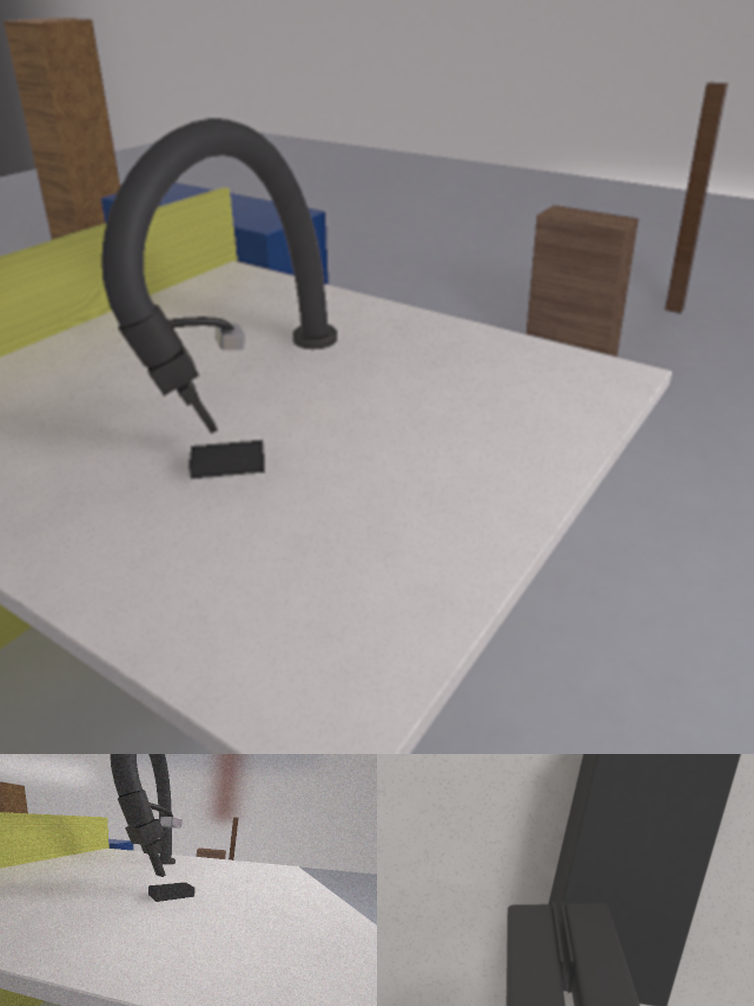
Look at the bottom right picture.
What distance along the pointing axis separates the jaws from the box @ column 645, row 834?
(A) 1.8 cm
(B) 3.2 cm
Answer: B
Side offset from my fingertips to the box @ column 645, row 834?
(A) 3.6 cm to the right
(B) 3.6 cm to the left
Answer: A
